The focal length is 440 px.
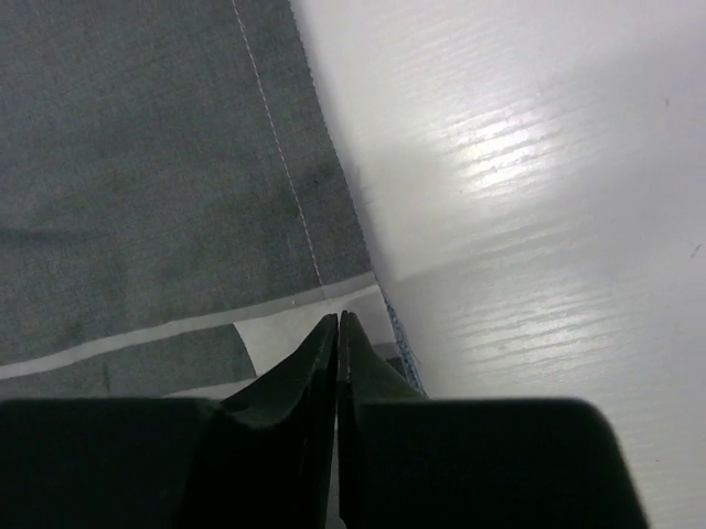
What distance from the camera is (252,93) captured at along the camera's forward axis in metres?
0.160

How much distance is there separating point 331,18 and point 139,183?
95 mm

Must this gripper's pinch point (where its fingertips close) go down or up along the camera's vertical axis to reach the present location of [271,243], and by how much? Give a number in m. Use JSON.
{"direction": "up", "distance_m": 0.029}

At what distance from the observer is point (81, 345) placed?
0.183m

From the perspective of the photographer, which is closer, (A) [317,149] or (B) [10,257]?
(A) [317,149]

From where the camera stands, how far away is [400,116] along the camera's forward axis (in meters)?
0.156

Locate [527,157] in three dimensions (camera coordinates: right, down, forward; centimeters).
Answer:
(6.2, -4.0, 15.5)

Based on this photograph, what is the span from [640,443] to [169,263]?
193 millimetres

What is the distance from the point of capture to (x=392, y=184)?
0.159 meters

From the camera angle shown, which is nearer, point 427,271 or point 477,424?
point 477,424

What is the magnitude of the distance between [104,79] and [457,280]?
0.507 ft

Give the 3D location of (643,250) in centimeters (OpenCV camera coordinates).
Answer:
(10.3, -0.6, 15.4)

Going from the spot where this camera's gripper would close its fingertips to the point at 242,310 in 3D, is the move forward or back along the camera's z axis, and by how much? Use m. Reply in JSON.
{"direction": "forward", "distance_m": 0.022}

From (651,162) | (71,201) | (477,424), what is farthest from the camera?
(71,201)

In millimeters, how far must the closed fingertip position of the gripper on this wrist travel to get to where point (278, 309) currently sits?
32

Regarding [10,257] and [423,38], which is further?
[10,257]

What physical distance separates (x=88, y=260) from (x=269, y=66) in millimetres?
106

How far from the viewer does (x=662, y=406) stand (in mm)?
159

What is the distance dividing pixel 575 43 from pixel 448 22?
0.043 m

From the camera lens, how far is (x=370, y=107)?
15.6 cm

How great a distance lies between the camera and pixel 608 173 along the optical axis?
0.153m

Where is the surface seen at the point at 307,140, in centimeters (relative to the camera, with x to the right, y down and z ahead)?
(-1.8, -4.7, 16.0)

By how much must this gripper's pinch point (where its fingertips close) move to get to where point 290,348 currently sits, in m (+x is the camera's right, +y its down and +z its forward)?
(-0.020, 0.013, 0.022)

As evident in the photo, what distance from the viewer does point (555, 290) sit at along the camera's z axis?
15.8cm

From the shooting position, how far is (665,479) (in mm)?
162

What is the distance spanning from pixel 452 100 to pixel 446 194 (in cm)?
3.3

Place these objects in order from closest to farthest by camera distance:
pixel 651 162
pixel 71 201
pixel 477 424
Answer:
1. pixel 477 424
2. pixel 651 162
3. pixel 71 201
